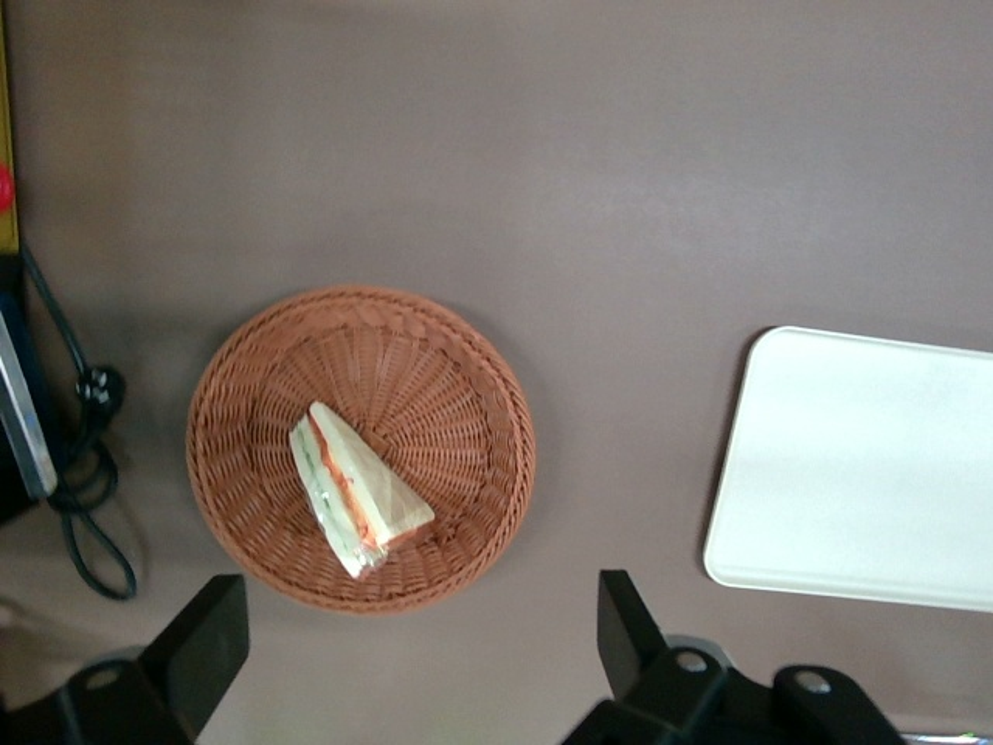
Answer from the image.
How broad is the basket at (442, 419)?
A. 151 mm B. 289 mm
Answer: B
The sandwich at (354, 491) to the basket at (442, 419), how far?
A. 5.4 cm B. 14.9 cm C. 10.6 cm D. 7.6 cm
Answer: C
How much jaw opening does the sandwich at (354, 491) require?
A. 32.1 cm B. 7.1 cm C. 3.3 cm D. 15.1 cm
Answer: B
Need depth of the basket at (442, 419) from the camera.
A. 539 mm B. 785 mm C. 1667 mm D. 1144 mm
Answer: A
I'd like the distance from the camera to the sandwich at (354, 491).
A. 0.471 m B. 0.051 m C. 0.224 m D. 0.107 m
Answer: A
